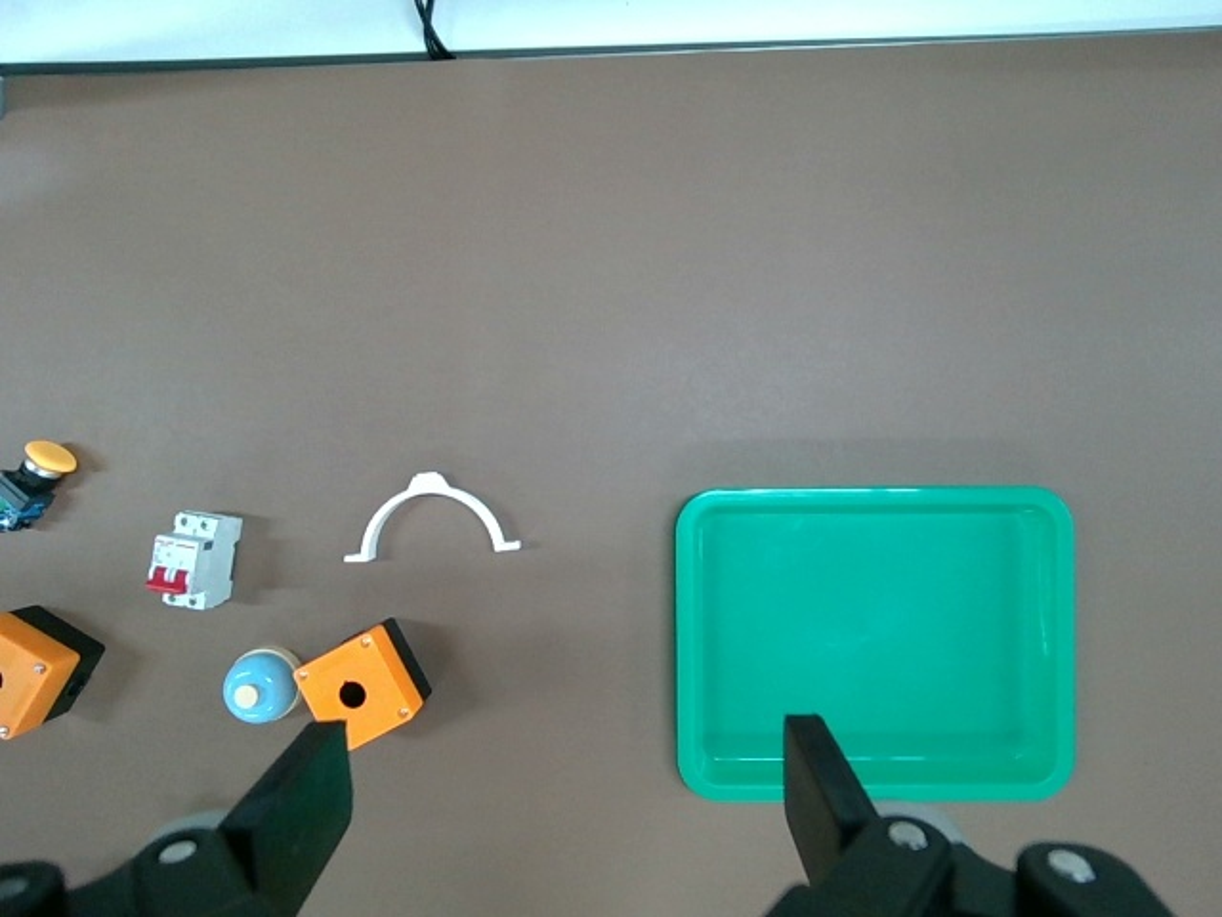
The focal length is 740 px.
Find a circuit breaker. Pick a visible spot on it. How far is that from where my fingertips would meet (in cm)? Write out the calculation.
Where the fingertips would meet: pixel (566, 730), depth ≈ 16.4 cm
Circuit breaker: pixel (197, 558), depth ≈ 59.5 cm
Ahead = object depth − fingertip depth = 59.5 − 16.4 = 43.1 cm
Right of the fingertips ≈ -32.8 cm
Down from the fingertips ≈ 1.9 cm
Straight-line distance = √(ahead² + right² + down²) = √(43.1² + (-32.8)² + 1.9²) = 54.2 cm
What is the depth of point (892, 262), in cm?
64.0
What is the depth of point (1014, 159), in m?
0.637
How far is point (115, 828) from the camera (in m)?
0.657
